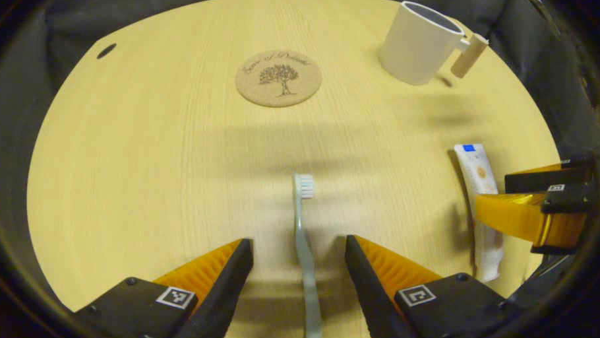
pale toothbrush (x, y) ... (304, 258)
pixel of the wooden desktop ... (151, 164)
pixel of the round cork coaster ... (277, 78)
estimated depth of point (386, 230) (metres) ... 0.167
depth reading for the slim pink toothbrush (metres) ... no slim pink toothbrush in view
